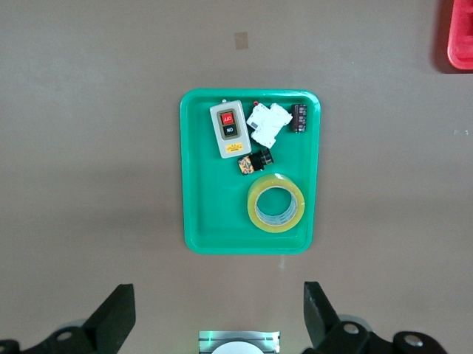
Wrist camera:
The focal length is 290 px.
Which is the smaller object in reality, the green tray at (219, 228) or the tape?
The tape
Please state how far the green tray at (219, 228) has to travel left/right, up/down and forward/back, in directions relative to the camera, to get to the tape at (281, 223).
Right by 12.9 centimeters, up by 1.7 centimeters, back by 4.2 centimeters
